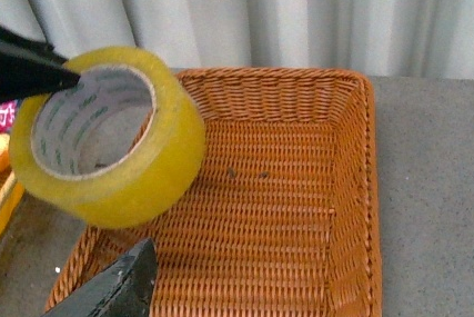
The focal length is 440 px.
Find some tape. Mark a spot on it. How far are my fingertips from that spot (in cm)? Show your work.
Where the fingertips would meet: pixel (329, 249), depth: about 10.0 cm
Tape: pixel (122, 194), depth: about 25.3 cm
Forward = object depth - fingertip depth = 25.3 - 10.0 = 15.3 cm
Right of the fingertips: about -10.7 cm
Down from the fingertips: about 0.3 cm
Straight-line distance = sqrt(forward^2 + right^2 + down^2) = sqrt(15.3^2 + (-10.7)^2 + 0.3^2) = 18.7 cm
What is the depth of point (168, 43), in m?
0.664
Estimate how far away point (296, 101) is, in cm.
54.3
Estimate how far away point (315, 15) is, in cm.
60.0
